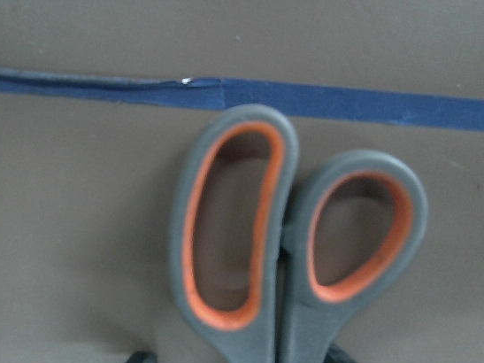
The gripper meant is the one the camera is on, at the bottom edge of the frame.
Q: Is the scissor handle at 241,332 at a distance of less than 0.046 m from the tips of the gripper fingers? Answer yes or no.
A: yes
